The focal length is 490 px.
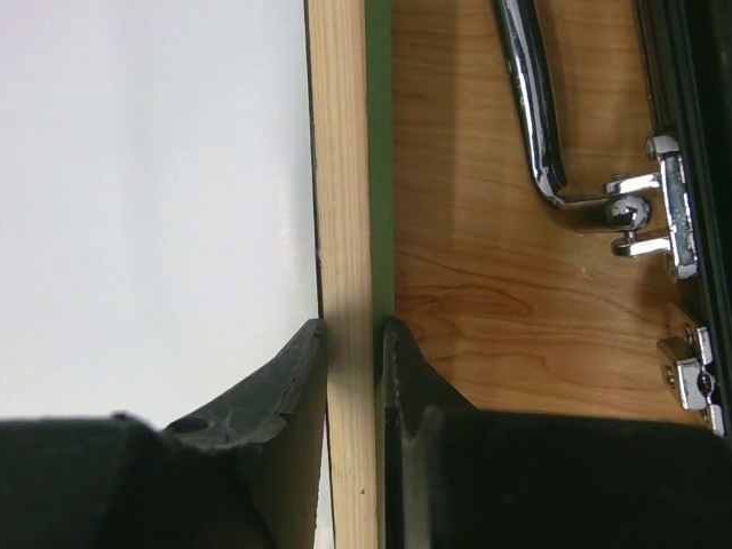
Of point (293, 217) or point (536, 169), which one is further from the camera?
point (293, 217)

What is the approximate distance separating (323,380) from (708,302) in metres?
0.09

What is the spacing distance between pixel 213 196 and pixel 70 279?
8.9cm

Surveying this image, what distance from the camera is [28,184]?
0.22 metres

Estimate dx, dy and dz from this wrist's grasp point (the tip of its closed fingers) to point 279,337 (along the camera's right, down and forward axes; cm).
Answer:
(-2.9, 0.8, 4.4)

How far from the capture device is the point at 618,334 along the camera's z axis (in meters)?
0.15

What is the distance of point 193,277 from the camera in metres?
0.20

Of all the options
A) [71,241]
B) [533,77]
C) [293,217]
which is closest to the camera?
[533,77]

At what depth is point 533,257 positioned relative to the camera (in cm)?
15.5

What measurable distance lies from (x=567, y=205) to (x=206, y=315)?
145 millimetres

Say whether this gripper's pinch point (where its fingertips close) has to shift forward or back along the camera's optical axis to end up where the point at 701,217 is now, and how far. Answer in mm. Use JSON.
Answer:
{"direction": "back", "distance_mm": 46}

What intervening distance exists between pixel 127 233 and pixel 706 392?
0.21 m

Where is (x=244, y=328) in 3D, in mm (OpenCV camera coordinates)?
(-49, 22, 199)

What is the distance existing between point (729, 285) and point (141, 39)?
199 mm

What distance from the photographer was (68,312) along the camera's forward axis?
0.23 meters

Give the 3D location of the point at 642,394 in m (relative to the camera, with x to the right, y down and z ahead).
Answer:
(0.088, 0.038, 0.155)

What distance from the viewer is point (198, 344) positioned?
0.687ft

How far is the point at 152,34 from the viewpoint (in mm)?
178

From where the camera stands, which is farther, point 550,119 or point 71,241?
point 71,241

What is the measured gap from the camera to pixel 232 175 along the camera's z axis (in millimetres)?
184

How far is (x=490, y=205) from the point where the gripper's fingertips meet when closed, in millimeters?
60

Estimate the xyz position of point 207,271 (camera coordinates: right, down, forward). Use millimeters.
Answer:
(-64, -1, 198)

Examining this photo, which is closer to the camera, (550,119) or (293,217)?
(550,119)

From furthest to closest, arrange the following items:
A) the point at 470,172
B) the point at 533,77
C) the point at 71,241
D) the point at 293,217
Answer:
the point at 71,241 > the point at 293,217 > the point at 470,172 > the point at 533,77

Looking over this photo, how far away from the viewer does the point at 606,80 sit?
0.446 feet

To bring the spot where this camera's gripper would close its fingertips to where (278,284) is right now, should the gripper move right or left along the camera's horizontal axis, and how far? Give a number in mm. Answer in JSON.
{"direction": "left", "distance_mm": 28}

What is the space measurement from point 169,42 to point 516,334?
16.0 cm
